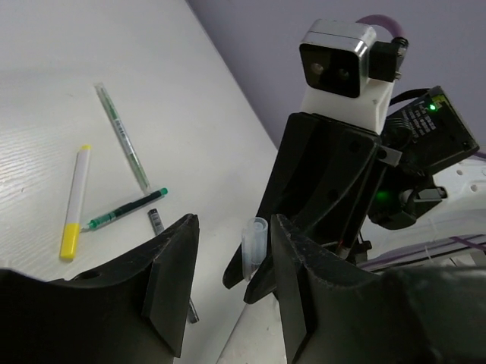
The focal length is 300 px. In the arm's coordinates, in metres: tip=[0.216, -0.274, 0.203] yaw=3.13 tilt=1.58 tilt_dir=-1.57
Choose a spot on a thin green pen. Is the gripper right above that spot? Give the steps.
Thin green pen: at (107, 102)
Where the gripper would land: (65, 305)
Error right in the picture: about -0.044 m (measured parallel to the ground, though from here the point appears right of the landing spot)
Error up in the picture: about 0.236 m
Picture right, in the arm's axes = (cos(yaw), sin(yaw)) = (cos(3.13), sin(3.13)) = (-1.000, 0.012)
Picture up, in the arm's axes = (-sin(yaw), cos(yaw)) = (-0.012, -1.000)
Move = error right * picture right + error up * picture up = -0.044 * (-1.000, 0.012) + 0.236 * (-0.012, -1.000) = (0.041, -0.237) m
Target = tip + move = (0.216, -0.274) + (0.041, -0.237) = (0.257, -0.511) m
Distance to move = sqrt(0.041^2 + (-0.237)^2) = 0.241 m
Lined up (within 0.02 m)? 0.241 >= 0.02, so no
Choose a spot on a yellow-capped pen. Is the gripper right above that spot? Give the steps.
Yellow-capped pen: at (74, 206)
Where the gripper would land: (65, 305)
Error right in the picture: about -0.027 m (measured parallel to the ground, though from here the point appears right of the landing spot)
Error up in the picture: about 0.085 m
Picture right, in the arm's axes = (cos(yaw), sin(yaw)) = (cos(3.13), sin(3.13)) = (-1.000, 0.012)
Picture up, in the arm's axes = (-sin(yaw), cos(yaw)) = (-0.012, -1.000)
Move = error right * picture right + error up * picture up = -0.027 * (-1.000, 0.012) + 0.085 * (-0.012, -1.000) = (0.026, -0.085) m
Target = tip + move = (0.216, -0.274) + (0.026, -0.085) = (0.242, -0.359) m
Distance to move = sqrt(0.026^2 + (-0.085)^2) = 0.089 m
Lined up (within 0.02 m)? 0.089 >= 0.02, so no
